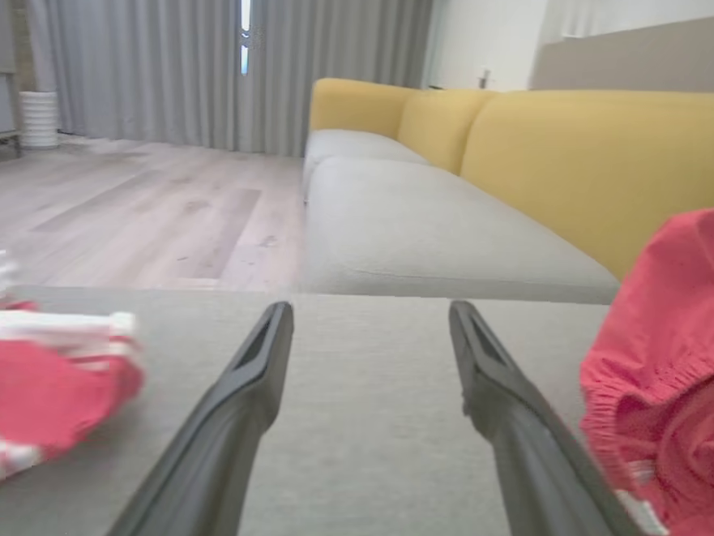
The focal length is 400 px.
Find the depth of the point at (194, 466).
0.061 m
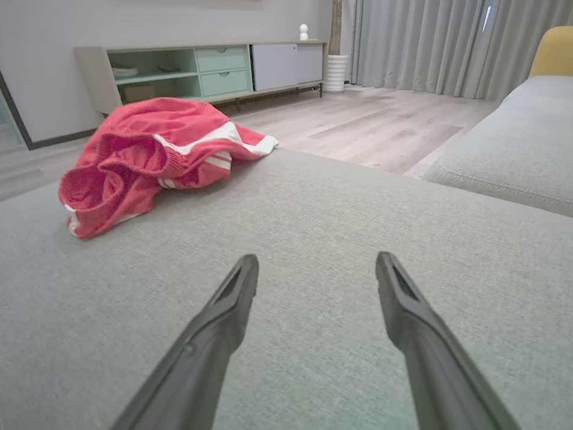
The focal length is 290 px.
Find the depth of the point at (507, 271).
0.213 m
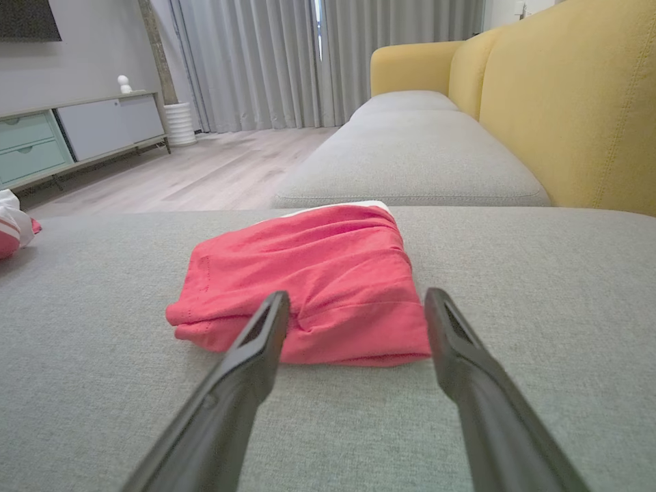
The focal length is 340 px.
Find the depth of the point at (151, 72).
3.352 m
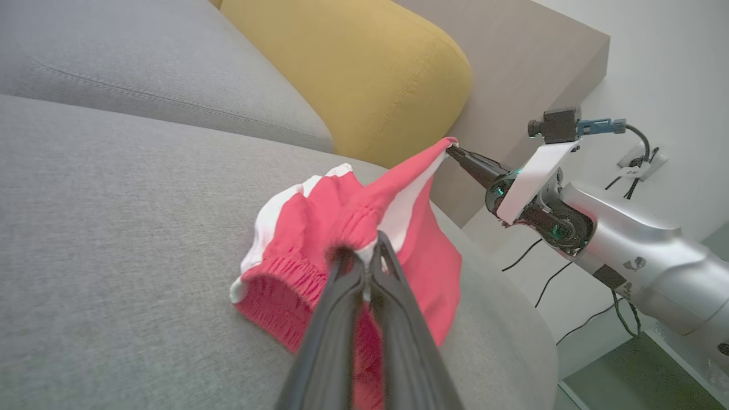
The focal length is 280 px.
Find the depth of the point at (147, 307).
0.141 m
